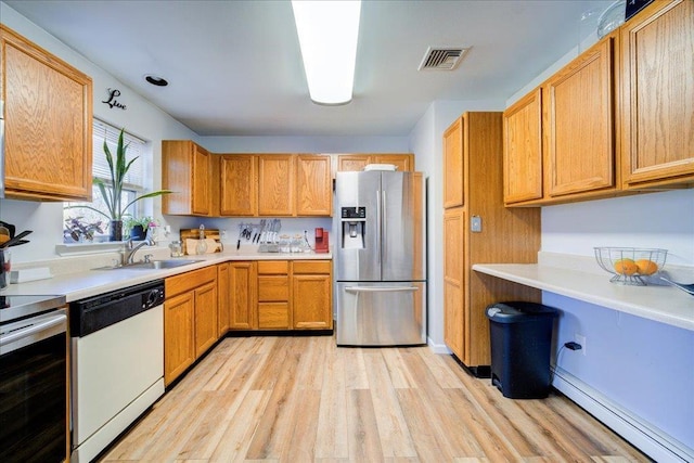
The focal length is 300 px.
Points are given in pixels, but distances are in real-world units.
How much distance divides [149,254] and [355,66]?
8.13ft

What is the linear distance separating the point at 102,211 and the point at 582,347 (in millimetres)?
3792

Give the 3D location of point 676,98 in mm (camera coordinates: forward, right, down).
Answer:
(1188, 1290, -523)

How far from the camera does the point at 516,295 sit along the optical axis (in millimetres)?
2453

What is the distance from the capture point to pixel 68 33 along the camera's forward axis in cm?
200

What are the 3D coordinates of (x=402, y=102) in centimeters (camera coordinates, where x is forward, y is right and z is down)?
(307, 57, -131)

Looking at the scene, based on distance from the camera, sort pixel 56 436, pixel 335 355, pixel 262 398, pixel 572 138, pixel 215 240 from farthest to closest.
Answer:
1. pixel 215 240
2. pixel 335 355
3. pixel 262 398
4. pixel 572 138
5. pixel 56 436

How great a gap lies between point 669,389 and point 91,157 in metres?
3.51

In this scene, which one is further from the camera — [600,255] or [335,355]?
[335,355]

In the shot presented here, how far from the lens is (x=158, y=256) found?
10.1 ft

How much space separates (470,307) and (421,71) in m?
1.95

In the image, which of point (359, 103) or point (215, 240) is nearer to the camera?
point (359, 103)

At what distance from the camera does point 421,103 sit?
311cm

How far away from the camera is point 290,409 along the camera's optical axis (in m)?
2.03

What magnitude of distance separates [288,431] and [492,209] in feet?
7.05

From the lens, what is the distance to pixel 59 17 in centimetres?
186

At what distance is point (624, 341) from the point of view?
5.79 feet

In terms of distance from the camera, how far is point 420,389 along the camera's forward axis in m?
2.28

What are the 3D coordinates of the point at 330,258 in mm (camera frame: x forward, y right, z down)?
(3482, -193, 311)

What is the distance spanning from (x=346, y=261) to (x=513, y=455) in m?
2.00

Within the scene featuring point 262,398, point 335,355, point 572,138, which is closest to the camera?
point 572,138

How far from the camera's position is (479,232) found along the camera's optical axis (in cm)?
245
